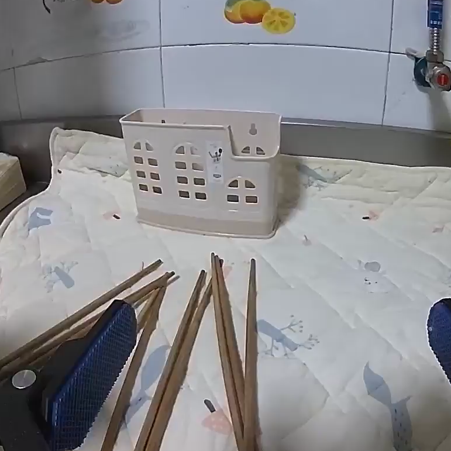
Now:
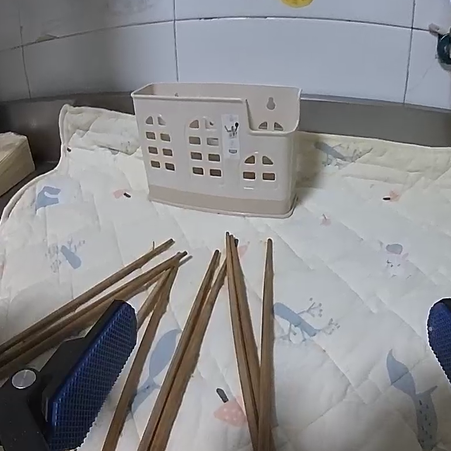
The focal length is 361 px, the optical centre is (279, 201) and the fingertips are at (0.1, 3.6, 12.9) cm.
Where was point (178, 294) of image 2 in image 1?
[167, 312]
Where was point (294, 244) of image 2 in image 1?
[276, 264]
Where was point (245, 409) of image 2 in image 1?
[231, 418]
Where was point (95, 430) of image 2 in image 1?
[91, 439]
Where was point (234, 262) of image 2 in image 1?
[220, 281]
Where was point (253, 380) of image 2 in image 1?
[238, 391]
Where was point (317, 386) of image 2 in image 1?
[298, 397]
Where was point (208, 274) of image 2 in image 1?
[195, 292]
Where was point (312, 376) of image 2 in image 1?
[293, 387]
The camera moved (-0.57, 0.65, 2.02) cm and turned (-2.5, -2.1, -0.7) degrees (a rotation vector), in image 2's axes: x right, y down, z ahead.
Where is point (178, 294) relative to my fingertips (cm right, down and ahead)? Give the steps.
In image 1: (167, 312)
Lens distortion: too large to triangulate
Estimated depth ≈ 31.7 cm
Right of the camera ≈ -9.3 cm
Down from the camera ≈ 8.6 cm
Offset = (right, down, depth) − fingertips = (-9.3, 8.6, 31.7) − (0.1, 3.6, 12.9) = (-9.4, 5.0, 18.8) cm
If I closed now, would that point be between the fingertips? no
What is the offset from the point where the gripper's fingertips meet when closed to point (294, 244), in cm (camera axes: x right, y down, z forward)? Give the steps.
In image 1: (276, 264)
Lens distortion: small
Corrected for the turn = (276, 264) rotated by (2.5, 2.1, 0.7) degrees = (289, 248)
Shift in x = 289 − 294 = -5 px, too small to triangulate
Estimated depth ≈ 38.3 cm
Right of the camera = (x − centre x) × depth ÷ focal length = (294 − 279) × 38.3 ÷ 361 = 1.6 cm
Down from the camera = (y − centre y) × depth ÷ focal length = (244 − 201) × 38.3 ÷ 361 = 4.6 cm
Offset = (right, down, depth) − fingertips = (1.6, 4.6, 38.3) − (0.1, 3.6, 12.9) = (1.5, 1.0, 25.4) cm
If I closed now, would that point be between the fingertips? no
